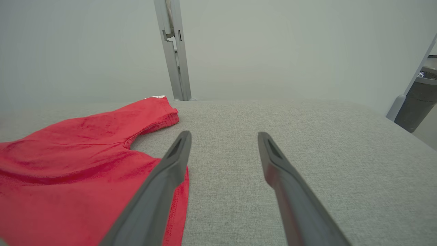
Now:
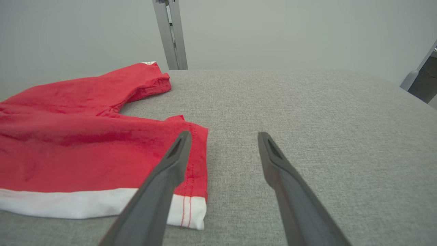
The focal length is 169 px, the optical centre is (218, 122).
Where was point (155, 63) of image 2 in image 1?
[165, 97]
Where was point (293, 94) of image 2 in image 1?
[284, 125]
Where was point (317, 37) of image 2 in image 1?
[308, 68]
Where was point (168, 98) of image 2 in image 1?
[177, 129]
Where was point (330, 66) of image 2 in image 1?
[322, 93]
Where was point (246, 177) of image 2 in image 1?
[244, 200]
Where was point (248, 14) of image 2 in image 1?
[245, 50]
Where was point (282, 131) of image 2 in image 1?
hidden
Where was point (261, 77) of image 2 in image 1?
[257, 109]
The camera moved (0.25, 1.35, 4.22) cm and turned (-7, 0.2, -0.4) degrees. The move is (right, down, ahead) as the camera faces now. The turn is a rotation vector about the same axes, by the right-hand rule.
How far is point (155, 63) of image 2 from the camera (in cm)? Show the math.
Match in image 1: (165, 97)
Lens distortion: small
Without the rotation = (165, 97) rotated by (7, -0.2, 0.4) degrees = (163, 75)
Parallax in y = 75 - 63 = 12 px
Pixels from centre = 75 - 122 = -47 px
Depth = (focal length × move down - pixels from centre × move ahead) / parallax = (169 × 1.35 - (-47) × 4.22) / 12 = (228.15 - (-198.34)) / 12 = 426.49 / 12 = 35.5 cm
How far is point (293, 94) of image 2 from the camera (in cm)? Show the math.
Match in image 1: (284, 125)
Lens distortion: small
Without the rotation = (284, 125) rotated by (7, -0.2, 0.4) degrees = (284, 105)
Parallax in y = 105 - 94 = 11 px
Pixels from centre = 105 - 122 = -17 px
Depth = (focal length × move down - pixels from centre × move ahead) / parallax = (169 × 1.35 - (-17) × 4.22) / 11 = (228.15 - (-71.74)) / 11 = 299.89 / 11 = 27.3 cm
